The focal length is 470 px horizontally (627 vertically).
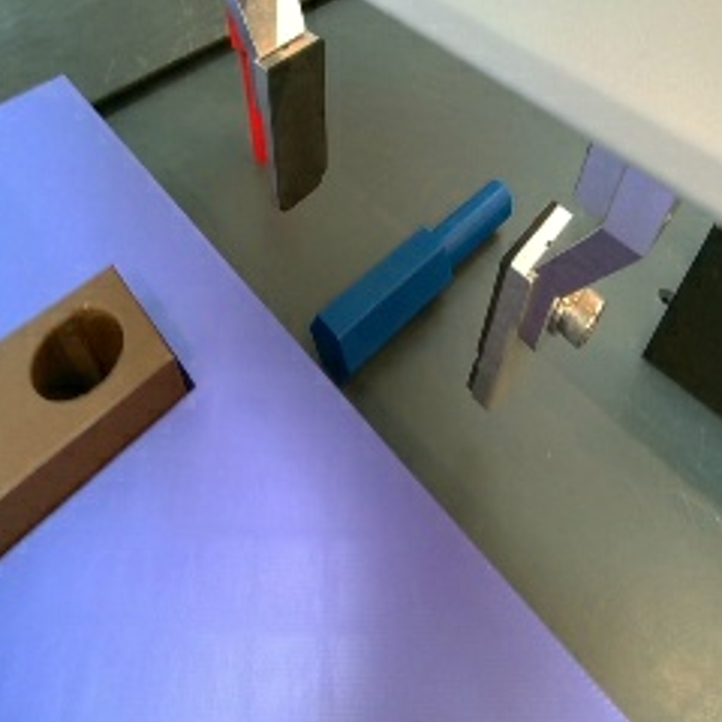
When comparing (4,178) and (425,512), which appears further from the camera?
(4,178)

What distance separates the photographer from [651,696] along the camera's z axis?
12.6cm

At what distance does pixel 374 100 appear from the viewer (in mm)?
272

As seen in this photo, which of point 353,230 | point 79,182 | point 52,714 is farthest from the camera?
point 353,230

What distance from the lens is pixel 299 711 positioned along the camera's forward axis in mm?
77

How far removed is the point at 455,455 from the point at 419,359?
3.3cm

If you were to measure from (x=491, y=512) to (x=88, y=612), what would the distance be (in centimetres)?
11.4

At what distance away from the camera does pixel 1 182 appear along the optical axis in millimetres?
145

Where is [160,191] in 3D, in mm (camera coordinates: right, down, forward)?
(-61, -39, 143)

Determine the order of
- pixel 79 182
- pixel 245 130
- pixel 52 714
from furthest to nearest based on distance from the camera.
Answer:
pixel 245 130
pixel 79 182
pixel 52 714

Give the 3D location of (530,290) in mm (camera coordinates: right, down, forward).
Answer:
(38, -12, 106)

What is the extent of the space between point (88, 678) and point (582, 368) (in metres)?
0.17

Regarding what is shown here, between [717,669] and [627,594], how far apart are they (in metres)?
0.02

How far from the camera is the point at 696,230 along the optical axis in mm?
219

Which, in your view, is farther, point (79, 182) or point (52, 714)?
point (79, 182)

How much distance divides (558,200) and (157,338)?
0.20m

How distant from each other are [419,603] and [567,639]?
73mm

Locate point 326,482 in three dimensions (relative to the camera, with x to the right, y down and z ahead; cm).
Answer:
(-0.7, 1.9, 9.7)

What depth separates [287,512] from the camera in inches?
3.68

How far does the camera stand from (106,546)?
9.0 cm

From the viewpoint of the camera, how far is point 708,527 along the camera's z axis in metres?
0.15

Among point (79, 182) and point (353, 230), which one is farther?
point (353, 230)

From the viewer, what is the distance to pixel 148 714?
7.6 centimetres
